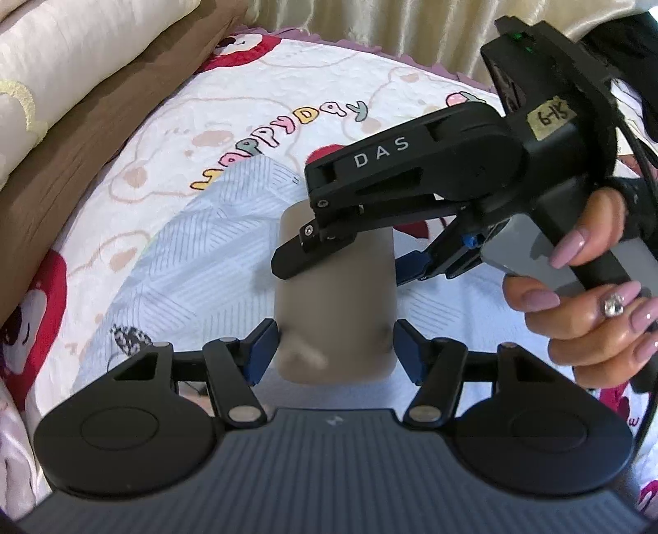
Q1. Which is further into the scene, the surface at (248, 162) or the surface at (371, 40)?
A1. The surface at (371, 40)

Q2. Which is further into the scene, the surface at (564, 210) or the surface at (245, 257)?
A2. The surface at (245, 257)

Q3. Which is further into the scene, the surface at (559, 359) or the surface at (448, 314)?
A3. The surface at (448, 314)

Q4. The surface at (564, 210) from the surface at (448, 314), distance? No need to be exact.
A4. ~150 mm

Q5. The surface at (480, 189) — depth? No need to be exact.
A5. ~110 mm

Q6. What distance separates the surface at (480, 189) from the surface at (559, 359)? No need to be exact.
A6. ~86 mm

